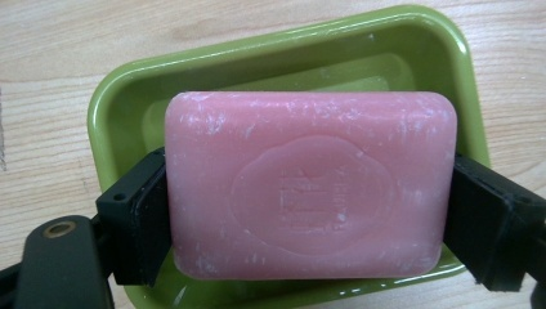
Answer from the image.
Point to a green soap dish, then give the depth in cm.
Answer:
121,97, 9.6cm
